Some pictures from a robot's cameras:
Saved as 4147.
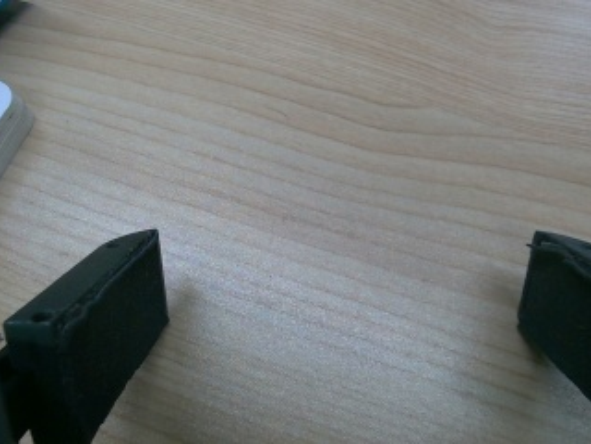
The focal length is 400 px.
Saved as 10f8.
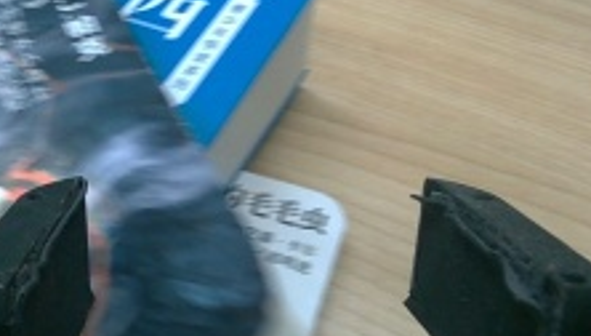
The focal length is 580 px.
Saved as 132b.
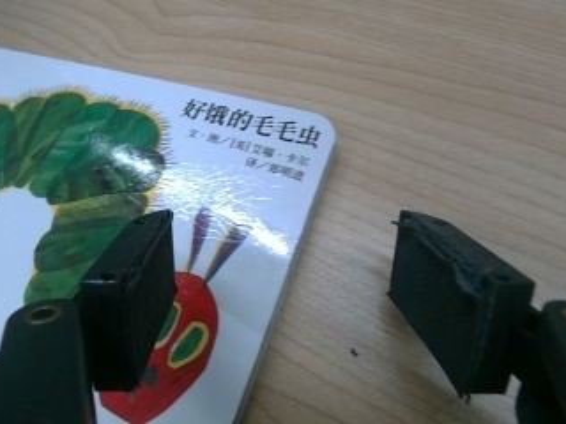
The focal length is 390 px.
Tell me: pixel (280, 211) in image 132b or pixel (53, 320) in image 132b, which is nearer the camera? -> Pixel (53, 320) in image 132b.
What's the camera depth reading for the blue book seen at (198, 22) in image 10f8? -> Around 161 mm.
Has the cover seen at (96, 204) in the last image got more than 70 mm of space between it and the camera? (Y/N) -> Y.
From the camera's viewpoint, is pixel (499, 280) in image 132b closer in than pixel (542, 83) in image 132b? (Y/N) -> Y.
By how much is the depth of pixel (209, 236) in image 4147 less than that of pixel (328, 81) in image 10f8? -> 101 mm.
